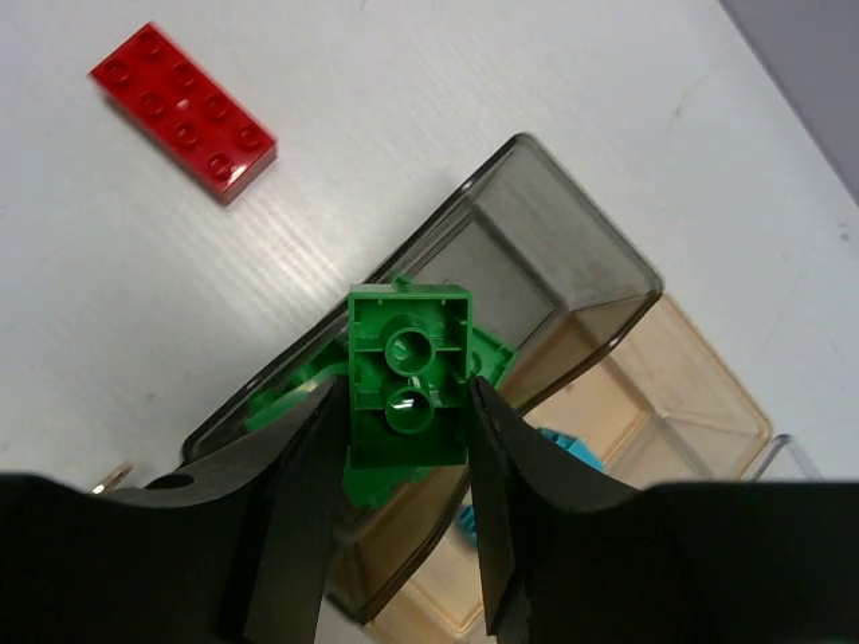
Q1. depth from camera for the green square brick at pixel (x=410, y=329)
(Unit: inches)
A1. 5.3 in

